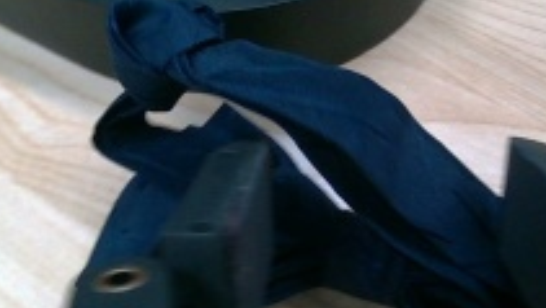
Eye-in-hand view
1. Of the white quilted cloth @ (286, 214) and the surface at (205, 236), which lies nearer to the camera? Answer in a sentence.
I can't see the white quilted cloth here.
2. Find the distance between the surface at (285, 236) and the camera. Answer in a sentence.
The camera is 0.109m from the surface at (285, 236).
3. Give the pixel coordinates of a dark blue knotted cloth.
(350, 164)
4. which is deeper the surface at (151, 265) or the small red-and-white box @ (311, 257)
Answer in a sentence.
I don't see the small red-and-white box anywhere in the frame.
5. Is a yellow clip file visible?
No.
